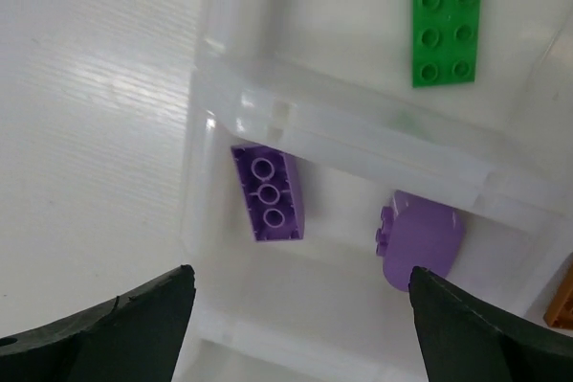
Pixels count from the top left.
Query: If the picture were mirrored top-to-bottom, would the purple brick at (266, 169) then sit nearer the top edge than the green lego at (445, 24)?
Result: yes
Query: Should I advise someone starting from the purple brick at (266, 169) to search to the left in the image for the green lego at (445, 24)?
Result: no
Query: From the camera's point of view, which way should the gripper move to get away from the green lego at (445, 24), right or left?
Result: left
